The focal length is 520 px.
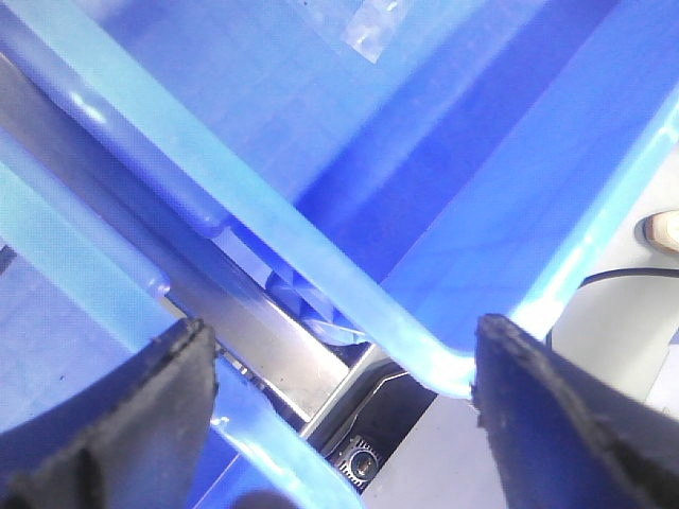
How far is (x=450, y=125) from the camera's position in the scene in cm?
37.7

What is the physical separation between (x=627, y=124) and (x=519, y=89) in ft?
0.563

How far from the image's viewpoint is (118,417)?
77 mm

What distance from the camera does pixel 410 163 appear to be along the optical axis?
364mm

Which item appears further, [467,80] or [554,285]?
[467,80]

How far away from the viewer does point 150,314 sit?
15.5 cm

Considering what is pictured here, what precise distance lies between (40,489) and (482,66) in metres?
0.392

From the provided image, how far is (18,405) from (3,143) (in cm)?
18.3

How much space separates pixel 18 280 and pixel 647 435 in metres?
0.306

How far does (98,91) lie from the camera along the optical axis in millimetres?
160

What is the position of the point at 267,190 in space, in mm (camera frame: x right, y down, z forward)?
(-24, -13, 169)

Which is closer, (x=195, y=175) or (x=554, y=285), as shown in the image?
(x=195, y=175)

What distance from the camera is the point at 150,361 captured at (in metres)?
0.094

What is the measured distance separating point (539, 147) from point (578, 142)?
4.7 cm

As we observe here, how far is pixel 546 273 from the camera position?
0.634ft

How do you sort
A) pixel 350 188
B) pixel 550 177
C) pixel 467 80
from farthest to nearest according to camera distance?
1. pixel 467 80
2. pixel 350 188
3. pixel 550 177

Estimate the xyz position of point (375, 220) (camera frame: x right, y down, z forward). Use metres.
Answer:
(0.023, -0.007, 0.351)

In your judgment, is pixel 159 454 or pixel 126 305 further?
pixel 126 305

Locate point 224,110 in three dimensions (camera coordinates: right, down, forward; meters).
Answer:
(-0.073, -0.076, 0.330)

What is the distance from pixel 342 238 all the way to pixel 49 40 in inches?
8.48

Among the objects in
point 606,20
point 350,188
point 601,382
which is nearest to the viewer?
point 601,382

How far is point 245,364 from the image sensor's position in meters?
0.267

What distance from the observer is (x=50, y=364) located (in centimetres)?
28.6
